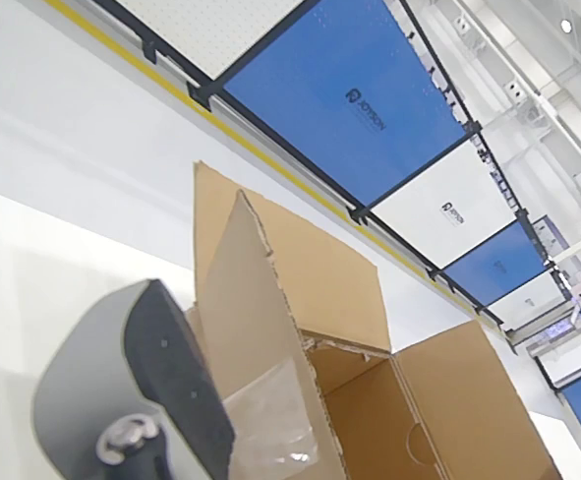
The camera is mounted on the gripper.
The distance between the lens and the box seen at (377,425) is 0.57 m.
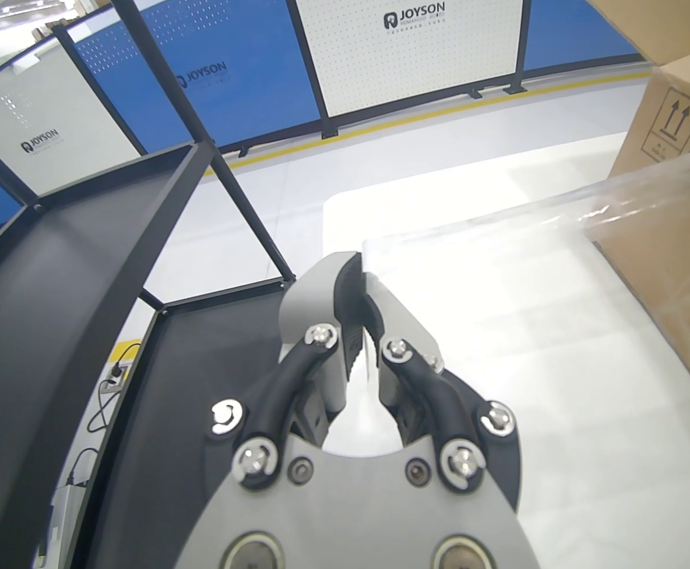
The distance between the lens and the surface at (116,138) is 2.24 m.
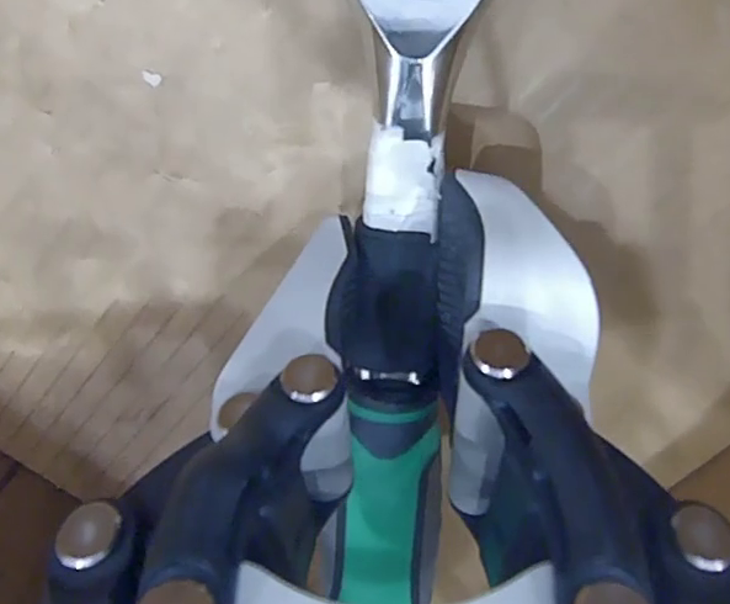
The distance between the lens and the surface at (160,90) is 0.13 m.
